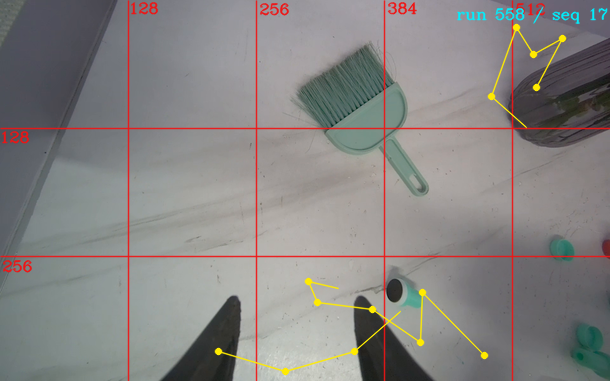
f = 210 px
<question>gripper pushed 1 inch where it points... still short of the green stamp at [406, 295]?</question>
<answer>Yep</answer>
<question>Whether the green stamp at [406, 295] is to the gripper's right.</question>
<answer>Yep</answer>
